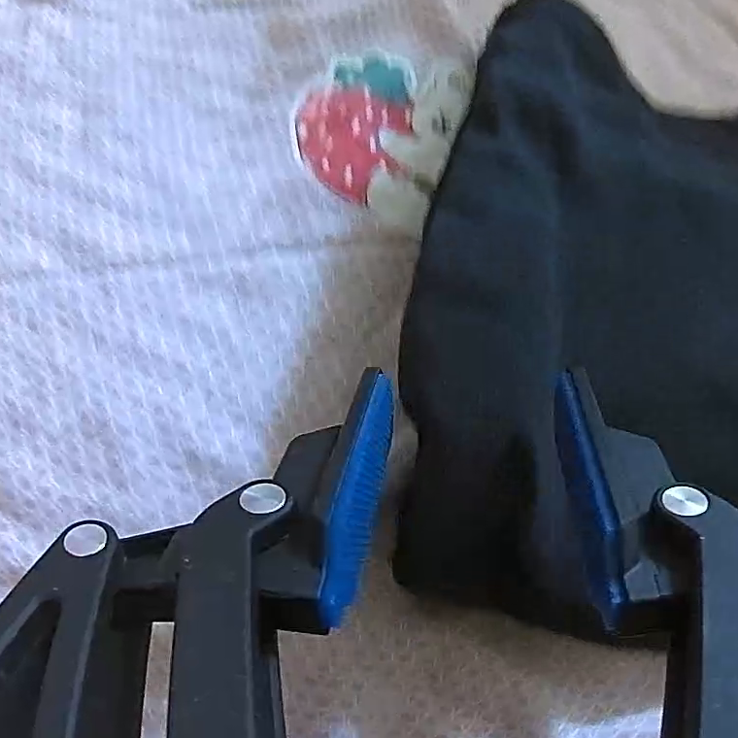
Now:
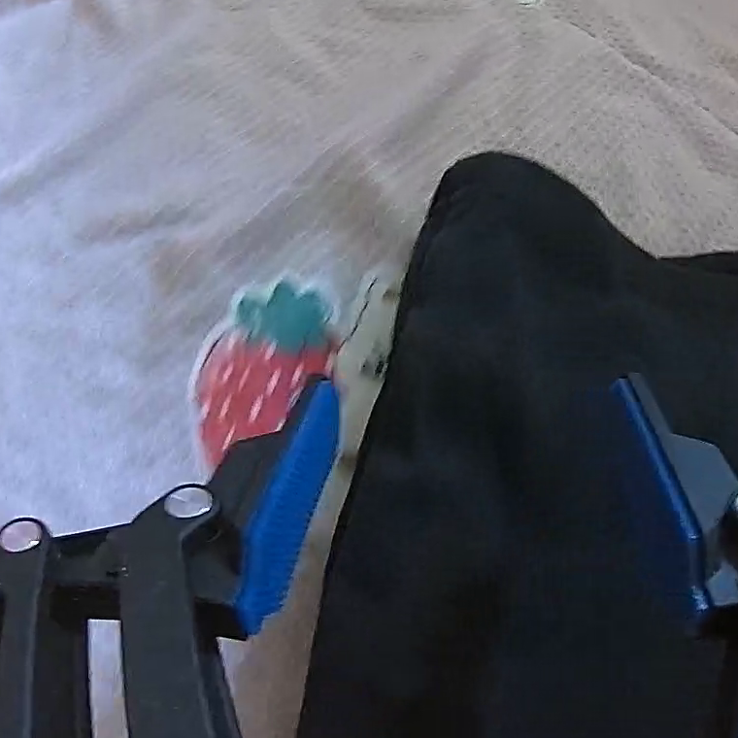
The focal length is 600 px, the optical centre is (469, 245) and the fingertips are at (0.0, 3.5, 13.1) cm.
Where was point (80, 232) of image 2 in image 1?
out of view
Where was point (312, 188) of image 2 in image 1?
[394, 2]
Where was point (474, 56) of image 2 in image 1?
out of view
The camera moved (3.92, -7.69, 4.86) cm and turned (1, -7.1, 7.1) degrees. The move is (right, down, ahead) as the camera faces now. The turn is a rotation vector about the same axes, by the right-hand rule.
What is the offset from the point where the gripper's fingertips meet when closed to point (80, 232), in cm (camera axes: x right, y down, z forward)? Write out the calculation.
In image 1: out of view, so can't triangulate
Depth ≈ 17.2 cm
Right of the camera ≈ -13.2 cm
Down from the camera ≈ -0.5 cm
From the fingertips = (right, down, depth) - fingertips = (-13.2, -0.5, 17.2) - (0.0, 3.5, 13.1) = (-13.2, -4.0, 4.1) cm
Between the fingers? no
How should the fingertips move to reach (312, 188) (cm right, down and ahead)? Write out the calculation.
In image 1: (394, 2)
Lens distortion: too large to triangulate
Depth ≈ 19.5 cm
Right of the camera = (x - centre x) · depth / focal length = (312 - 469) · 19.5 / 600 = -5.1 cm
Down from the camera = (y - centre y) · depth / focal length = (188 - 245) · 19.5 / 600 = -1.9 cm
From the fingertips = (right, down, depth) - fingertips = (-5.1, -1.9, 19.5) - (0.0, 3.5, 13.1) = (-5.1, -5.4, 6.4) cm
Between the fingers? no
